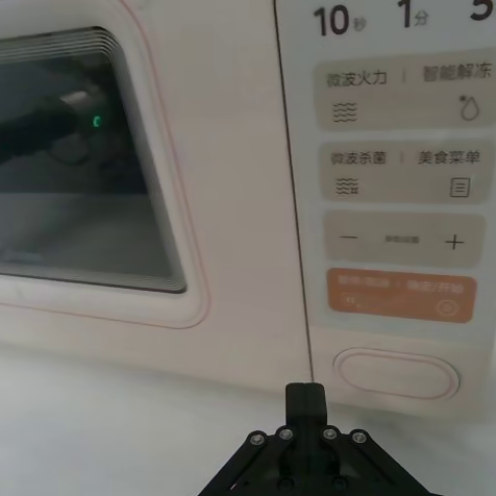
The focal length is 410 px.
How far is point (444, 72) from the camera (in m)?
0.124
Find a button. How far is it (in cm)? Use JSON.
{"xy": [387, 372], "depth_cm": 19.2}
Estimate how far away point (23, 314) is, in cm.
26.2
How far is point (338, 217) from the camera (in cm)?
15.9
